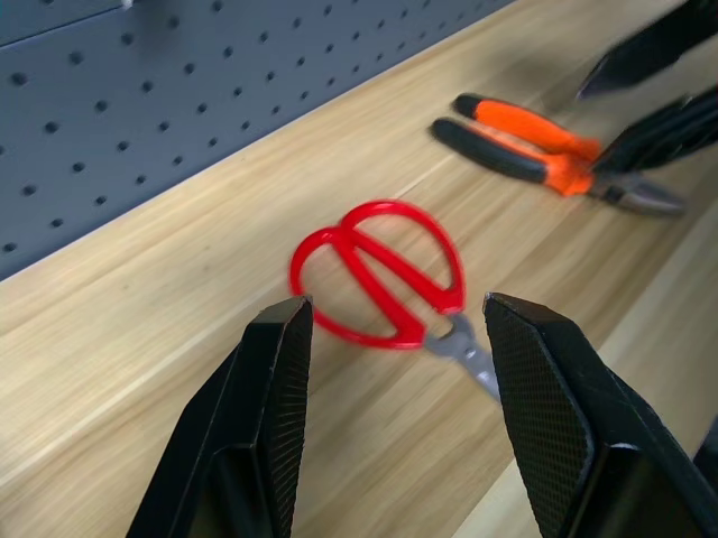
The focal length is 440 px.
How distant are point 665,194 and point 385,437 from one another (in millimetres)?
217

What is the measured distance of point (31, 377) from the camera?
202mm

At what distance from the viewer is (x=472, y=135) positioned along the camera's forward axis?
28.5 cm

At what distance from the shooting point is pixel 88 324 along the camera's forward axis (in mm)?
218

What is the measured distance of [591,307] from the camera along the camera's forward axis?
22.9 centimetres

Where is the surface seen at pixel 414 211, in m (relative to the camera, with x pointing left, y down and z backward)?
(-0.032, -0.035, -0.257)

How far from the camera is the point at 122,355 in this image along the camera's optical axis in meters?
0.209

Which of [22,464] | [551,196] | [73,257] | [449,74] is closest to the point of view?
[22,464]

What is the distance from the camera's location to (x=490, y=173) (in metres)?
0.288

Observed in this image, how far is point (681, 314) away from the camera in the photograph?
0.227 meters

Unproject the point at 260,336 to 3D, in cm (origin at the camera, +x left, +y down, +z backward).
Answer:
(1.7, 1.2, -7.8)

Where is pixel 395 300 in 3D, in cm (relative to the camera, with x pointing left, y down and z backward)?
(-1.8, 1.5, -22.4)

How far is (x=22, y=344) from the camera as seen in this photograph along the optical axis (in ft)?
0.694

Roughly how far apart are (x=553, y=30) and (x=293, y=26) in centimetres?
25.1

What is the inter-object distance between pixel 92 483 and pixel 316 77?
0.272 metres

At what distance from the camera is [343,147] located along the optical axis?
0.298 metres

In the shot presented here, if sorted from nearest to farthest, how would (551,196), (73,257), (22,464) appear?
(22,464) < (73,257) < (551,196)

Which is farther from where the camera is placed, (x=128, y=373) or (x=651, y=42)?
(x=651, y=42)

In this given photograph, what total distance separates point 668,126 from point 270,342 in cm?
23.7

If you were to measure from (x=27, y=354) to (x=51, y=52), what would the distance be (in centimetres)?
13.9

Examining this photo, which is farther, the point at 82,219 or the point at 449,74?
the point at 449,74

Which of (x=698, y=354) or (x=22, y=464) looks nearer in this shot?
(x=22, y=464)

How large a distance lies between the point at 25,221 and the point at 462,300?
23.4cm
